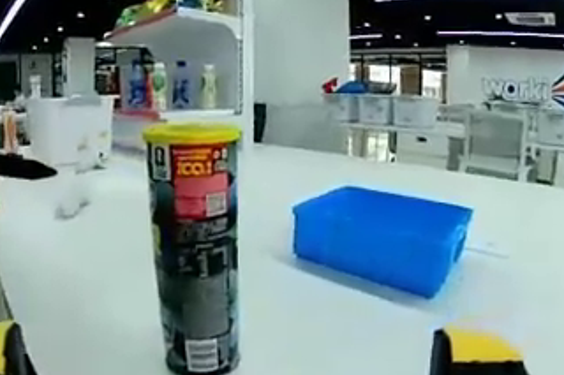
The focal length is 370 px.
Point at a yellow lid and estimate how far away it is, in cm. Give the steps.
Location: (161, 134)
Endpoints: (143, 132), (240, 132)
Apparent size = 240 − 143 = 97 px
Actual size ≈ 6.6 cm
Distance from the camera = focal length × actual size / apparent size = 370 × 6.6 / 97 = 25.2 cm
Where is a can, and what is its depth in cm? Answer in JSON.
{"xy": [191, 157], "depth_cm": 24.1}
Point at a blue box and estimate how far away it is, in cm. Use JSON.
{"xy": [392, 240], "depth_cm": 40.6}
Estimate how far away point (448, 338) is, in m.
0.084
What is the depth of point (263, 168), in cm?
114.4
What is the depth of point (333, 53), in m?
3.599
